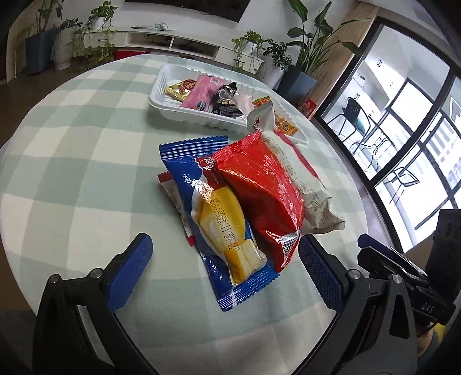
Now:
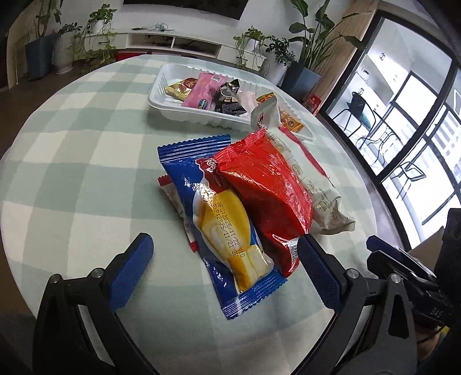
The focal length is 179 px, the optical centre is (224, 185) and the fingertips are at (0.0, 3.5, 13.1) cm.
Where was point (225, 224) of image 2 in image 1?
[222, 219]
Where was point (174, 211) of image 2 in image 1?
[173, 207]
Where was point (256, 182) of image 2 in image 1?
[252, 180]
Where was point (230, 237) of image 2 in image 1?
[226, 231]
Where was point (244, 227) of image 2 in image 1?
[239, 222]
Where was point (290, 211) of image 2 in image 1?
[283, 209]
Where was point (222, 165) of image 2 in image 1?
[220, 163]
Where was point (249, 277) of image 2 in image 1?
[243, 269]
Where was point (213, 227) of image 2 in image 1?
[210, 221]
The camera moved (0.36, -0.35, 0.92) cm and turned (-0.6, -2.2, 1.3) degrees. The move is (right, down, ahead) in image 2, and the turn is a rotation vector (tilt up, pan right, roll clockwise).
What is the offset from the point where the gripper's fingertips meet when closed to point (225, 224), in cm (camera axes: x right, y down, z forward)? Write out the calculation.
Same point in image 1: (222, 219)
Lens distortion: small
With the camera's turn undone = (222, 219) rotated by (0.6, 2.2, -1.3) degrees = (230, 217)
Parallax in y = 217 - 224 = -7 px, too small to triangulate
Estimated depth: about 12.9 cm
Right of the camera = (x - centre x) * depth / focal length = (225 - 224) * 12.9 / 179 = 0.1 cm
Down from the camera = (y - centre y) * depth / focal length = (224 - 185) * 12.9 / 179 = 2.8 cm
Offset = (right, down, depth) - fingertips = (0.1, 2.8, 12.9) - (0.0, 3.5, 13.1) = (0.1, -0.7, -0.2) cm
Between the fingers? yes
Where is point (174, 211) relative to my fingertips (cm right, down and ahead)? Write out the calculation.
Same point in image 1: (173, 207)
Lens distortion: small
With the camera's turn undone = (173, 207) rotated by (0.6, 2.2, -1.3) degrees = (181, 206)
Parallax in x = 181 - 174 = 7 px, too small to triangulate
Estimated depth: about 15.8 cm
Right of the camera: about -4.6 cm
Down from the camera: about 2.4 cm
Offset = (right, down, depth) - fingertips = (-4.6, 2.4, 15.8) - (0.0, 3.5, 13.1) = (-4.6, -1.1, 2.7) cm
Between the fingers? no
